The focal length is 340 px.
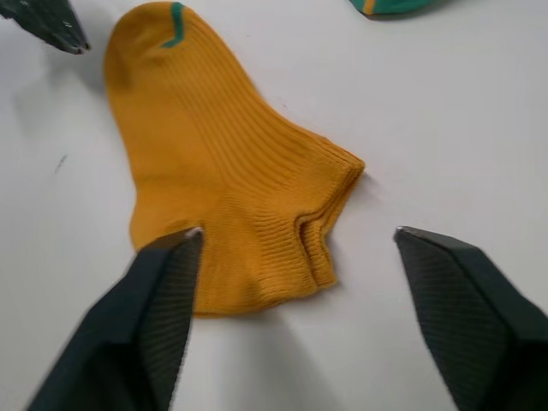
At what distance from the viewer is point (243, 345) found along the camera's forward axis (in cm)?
11.4

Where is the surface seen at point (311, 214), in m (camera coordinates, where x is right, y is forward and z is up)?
(0.015, 0.131, -0.004)

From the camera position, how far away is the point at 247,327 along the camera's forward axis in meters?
0.117

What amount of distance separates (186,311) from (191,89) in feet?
0.451

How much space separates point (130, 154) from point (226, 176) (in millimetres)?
60

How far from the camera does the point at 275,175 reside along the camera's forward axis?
5.73 inches

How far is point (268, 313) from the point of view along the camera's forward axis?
0.118m

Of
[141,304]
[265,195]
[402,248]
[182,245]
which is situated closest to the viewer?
[141,304]

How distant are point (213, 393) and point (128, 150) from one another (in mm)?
128

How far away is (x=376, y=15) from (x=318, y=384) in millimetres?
196

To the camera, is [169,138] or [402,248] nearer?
[402,248]

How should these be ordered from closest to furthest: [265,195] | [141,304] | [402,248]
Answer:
[141,304] < [402,248] < [265,195]

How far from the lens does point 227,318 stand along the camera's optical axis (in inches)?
4.71

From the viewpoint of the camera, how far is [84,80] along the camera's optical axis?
8.77 inches

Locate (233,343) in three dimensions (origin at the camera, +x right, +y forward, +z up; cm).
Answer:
(-1.4, 11.5, -4.8)

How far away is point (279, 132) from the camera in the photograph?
0.153 m

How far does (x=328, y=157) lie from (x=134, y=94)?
13.0 cm

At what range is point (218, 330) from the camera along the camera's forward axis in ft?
0.387

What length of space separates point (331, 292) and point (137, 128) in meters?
0.138

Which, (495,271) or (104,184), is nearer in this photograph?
(495,271)

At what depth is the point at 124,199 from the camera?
160 mm

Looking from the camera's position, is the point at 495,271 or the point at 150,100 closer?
the point at 495,271

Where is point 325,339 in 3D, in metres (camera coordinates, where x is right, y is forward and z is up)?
(0.017, 0.110, -0.045)
